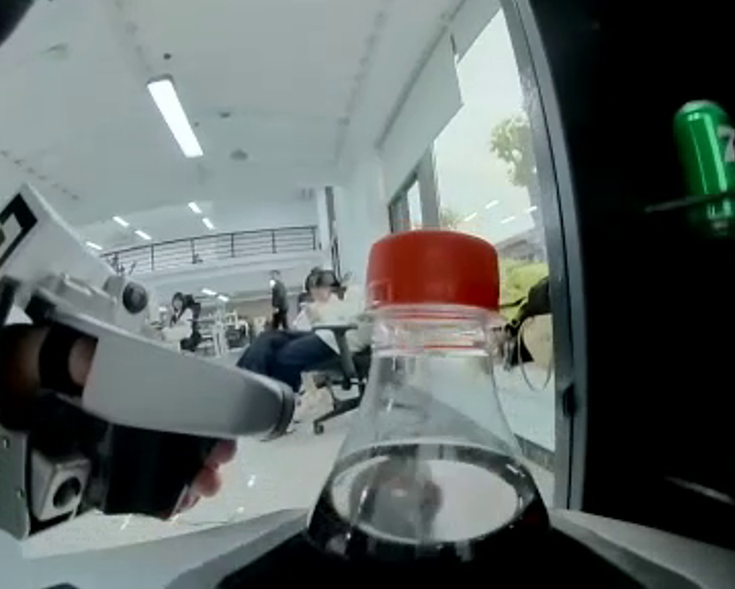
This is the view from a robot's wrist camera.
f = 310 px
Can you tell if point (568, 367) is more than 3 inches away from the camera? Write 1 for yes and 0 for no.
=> 1
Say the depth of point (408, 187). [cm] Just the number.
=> 288.2
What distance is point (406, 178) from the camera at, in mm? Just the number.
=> 2755
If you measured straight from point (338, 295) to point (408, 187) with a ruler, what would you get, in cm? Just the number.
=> 119.7
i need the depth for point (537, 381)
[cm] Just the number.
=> 93.2
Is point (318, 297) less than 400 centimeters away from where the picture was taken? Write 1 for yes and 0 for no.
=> 1
